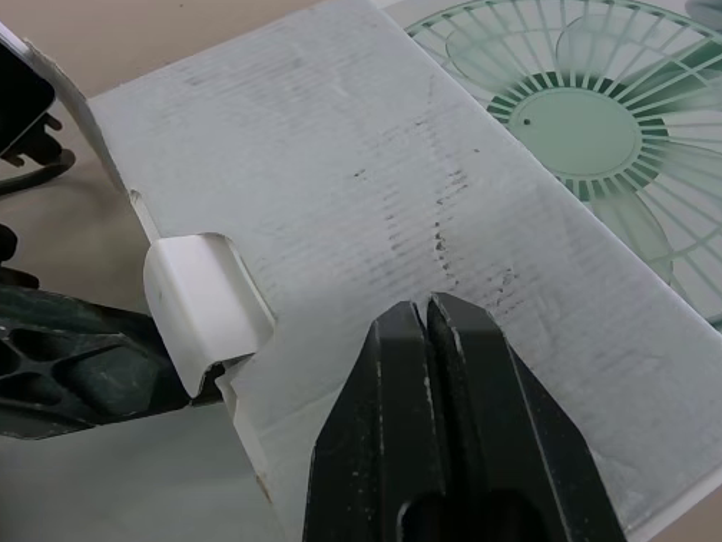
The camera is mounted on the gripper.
The camera sees point x=311, y=429 at a depth of 9.6 centimetres.
The range from the camera to point x=718, y=357 is 9.6 centimetres.
Point x=633, y=456 has a depth from the camera of 8.9 centimetres.
Between point x=645, y=116 and point x=341, y=356, the one that comes first in depth is point x=341, y=356.
The estimated depth of point x=706, y=128 from the camera is 12.5 centimetres.
Point x=211, y=234 lies at roughly 12.0 centimetres from the camera.
The distance of point x=633, y=456 from point x=645, y=116 is about 8.0 centimetres.
